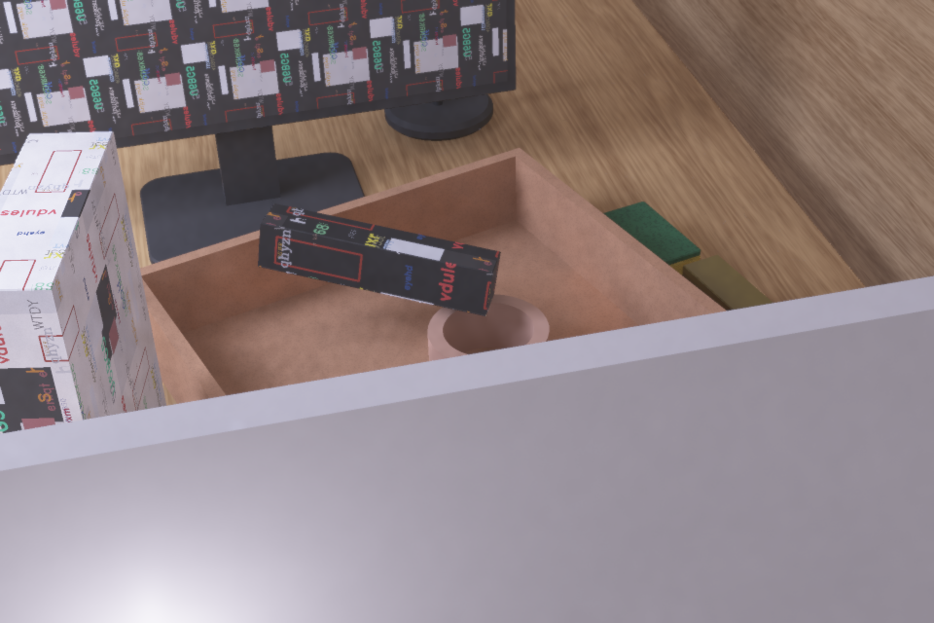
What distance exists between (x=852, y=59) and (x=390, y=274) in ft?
1.792

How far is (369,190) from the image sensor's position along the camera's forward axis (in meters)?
1.499

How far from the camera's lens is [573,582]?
594mm

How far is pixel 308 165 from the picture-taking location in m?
1.523

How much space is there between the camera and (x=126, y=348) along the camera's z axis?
1.010 metres

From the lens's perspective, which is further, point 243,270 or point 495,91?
point 495,91

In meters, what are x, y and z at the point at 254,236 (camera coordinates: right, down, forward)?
(-0.189, -0.067, 1.296)

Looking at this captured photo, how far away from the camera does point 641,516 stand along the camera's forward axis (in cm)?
58.1

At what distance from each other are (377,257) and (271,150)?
0.920ft

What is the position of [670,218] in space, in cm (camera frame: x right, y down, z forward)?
(20.1, -9.1, 143.8)

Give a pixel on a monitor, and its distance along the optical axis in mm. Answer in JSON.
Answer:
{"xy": [238, 89], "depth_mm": 1384}

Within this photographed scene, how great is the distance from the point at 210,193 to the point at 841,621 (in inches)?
38.30

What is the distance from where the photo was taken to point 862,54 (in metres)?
1.425

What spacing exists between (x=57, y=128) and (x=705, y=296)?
24.40 inches

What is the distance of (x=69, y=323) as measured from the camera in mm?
872

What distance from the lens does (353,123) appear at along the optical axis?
1617mm

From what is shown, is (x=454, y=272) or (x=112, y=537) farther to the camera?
(x=454, y=272)

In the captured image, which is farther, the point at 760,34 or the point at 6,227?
the point at 760,34
